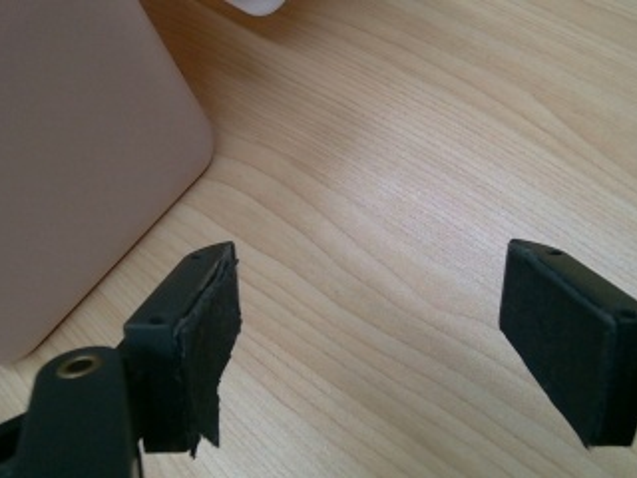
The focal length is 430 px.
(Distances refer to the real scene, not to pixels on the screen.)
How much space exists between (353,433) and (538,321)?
102 mm

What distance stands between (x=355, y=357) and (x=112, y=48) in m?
0.139

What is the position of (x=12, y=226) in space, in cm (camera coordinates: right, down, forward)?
(-10.3, -0.4, 14.9)

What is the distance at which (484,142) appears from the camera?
20.0 cm

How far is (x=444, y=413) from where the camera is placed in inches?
6.37

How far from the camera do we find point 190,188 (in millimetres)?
214

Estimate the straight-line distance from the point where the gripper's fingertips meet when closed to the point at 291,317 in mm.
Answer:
81

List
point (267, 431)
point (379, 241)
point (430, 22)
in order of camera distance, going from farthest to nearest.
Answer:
1. point (430, 22)
2. point (379, 241)
3. point (267, 431)

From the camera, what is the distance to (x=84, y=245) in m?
0.179

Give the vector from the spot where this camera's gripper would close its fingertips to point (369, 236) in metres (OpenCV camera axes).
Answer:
(0.009, -0.008, 0.080)

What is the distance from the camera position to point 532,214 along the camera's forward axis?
7.24 inches

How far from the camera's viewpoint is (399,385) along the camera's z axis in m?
0.168

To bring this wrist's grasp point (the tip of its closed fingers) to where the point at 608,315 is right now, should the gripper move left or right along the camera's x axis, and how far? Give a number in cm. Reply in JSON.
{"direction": "right", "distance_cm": 3.2}

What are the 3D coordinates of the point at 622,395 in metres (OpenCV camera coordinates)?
(0.049, 0.025, 0.067)

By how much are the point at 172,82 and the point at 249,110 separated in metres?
0.062

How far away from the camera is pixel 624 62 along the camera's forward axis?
0.203 m

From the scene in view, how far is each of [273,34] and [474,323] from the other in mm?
187

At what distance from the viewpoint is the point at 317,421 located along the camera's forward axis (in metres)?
0.168

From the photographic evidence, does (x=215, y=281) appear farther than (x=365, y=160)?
No

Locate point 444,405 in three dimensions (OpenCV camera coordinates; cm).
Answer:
(4.8, 6.3, 16.3)

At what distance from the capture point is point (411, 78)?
0.219m

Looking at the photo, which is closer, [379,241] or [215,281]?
[215,281]

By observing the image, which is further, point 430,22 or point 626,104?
point 430,22

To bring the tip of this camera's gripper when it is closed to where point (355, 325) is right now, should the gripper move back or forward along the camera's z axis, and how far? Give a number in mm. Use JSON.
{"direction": "forward", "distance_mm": 67}

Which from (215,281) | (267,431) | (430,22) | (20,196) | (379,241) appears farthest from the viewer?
(430,22)

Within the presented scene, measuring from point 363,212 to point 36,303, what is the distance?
0.140 meters

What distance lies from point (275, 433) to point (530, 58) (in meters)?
0.212
